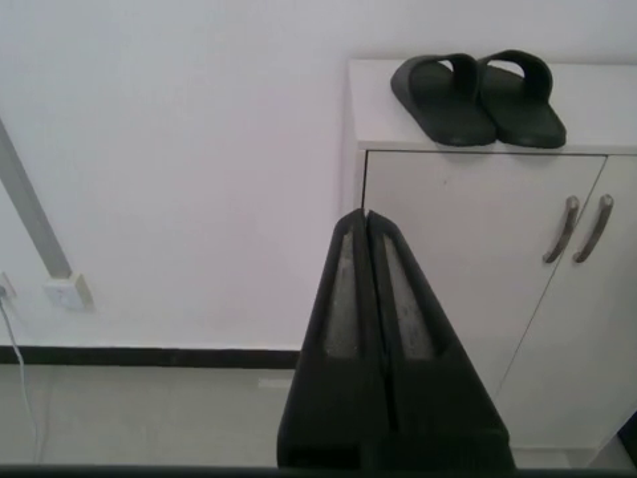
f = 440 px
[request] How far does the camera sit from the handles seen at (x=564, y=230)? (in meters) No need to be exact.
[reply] Estimated at 0.44 meters.
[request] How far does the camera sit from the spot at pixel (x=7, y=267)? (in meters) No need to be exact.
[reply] Estimated at 0.82 meters.
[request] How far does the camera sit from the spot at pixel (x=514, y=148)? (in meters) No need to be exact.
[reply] Estimated at 0.39 meters.
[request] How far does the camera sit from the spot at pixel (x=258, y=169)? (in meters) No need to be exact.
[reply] Estimated at 0.70 meters.
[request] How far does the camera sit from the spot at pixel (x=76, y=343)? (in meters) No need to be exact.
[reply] Estimated at 0.95 meters.
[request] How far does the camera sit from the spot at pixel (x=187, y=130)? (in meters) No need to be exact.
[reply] Estimated at 0.66 meters.
